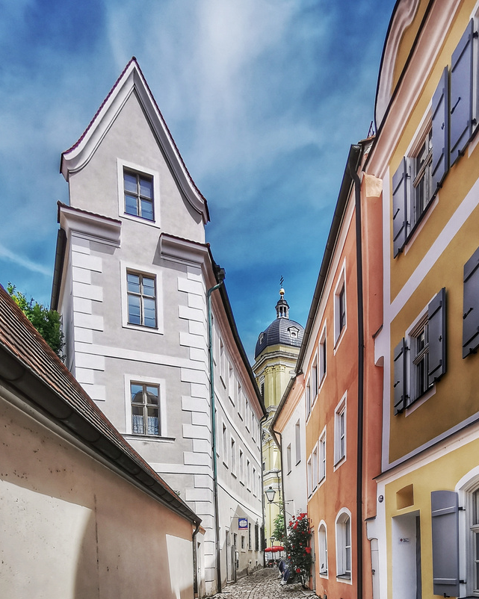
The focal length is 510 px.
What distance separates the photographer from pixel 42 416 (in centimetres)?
404

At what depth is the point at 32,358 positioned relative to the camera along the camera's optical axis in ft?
15.8

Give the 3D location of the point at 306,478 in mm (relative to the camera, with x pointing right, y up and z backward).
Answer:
(2325, -6258, -17225)

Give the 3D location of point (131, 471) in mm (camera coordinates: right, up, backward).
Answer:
(-1315, -2110, -6055)

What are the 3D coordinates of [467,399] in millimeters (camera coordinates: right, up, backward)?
(2470, -1085, -5393)

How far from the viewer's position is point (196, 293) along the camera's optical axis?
14.8 meters

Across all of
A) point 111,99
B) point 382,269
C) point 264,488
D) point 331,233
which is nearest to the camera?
point 382,269

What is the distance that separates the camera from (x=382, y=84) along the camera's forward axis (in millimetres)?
9290

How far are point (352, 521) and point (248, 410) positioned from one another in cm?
1780

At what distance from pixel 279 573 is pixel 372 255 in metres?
17.3

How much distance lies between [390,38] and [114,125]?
8586 millimetres

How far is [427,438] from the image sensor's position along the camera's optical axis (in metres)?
6.40

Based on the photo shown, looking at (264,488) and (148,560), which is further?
(264,488)

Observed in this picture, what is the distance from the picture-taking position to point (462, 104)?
19.4 feet

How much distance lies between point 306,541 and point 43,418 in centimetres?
1313

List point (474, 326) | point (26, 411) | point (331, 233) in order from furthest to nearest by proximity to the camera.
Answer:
point (331, 233), point (474, 326), point (26, 411)

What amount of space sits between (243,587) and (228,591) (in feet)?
4.44

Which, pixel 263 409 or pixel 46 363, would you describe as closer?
pixel 46 363

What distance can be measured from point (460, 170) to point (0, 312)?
5.25 m

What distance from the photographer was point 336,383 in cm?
1177

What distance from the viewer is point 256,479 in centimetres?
2947

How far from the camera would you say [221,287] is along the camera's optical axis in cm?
1661

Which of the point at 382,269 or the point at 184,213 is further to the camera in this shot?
the point at 184,213
